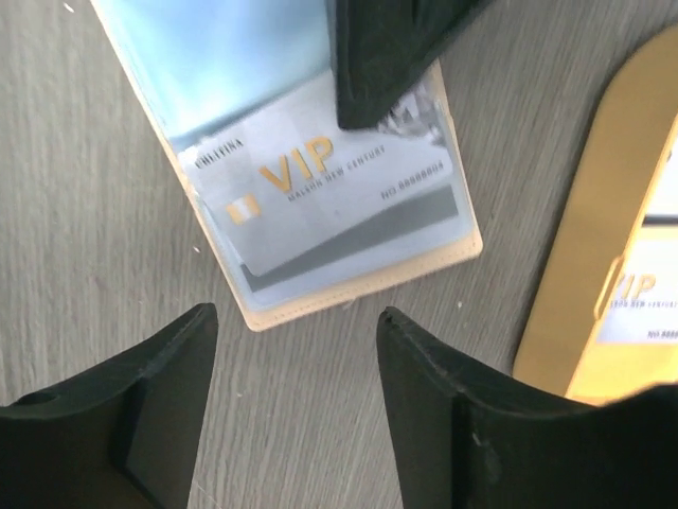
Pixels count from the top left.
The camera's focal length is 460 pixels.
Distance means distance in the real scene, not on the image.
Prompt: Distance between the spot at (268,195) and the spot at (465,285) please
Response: About 4 inches, straight-line.

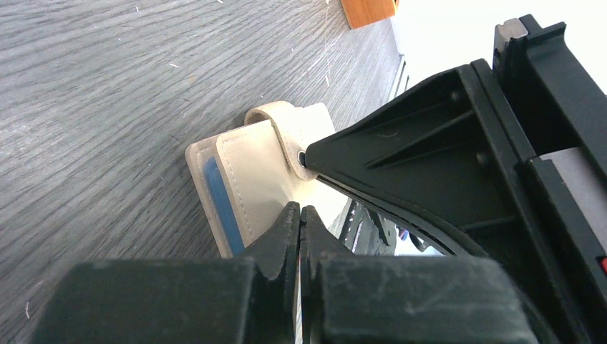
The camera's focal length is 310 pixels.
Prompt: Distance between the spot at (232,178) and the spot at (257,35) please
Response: About 4 inches, straight-line.

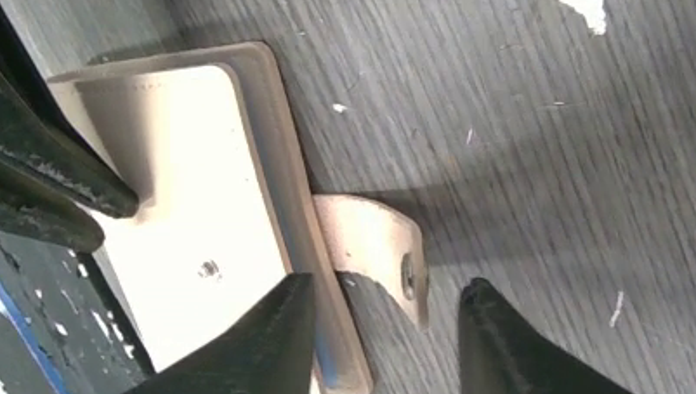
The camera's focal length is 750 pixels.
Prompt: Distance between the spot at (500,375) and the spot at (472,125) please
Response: About 3 inches, straight-line.

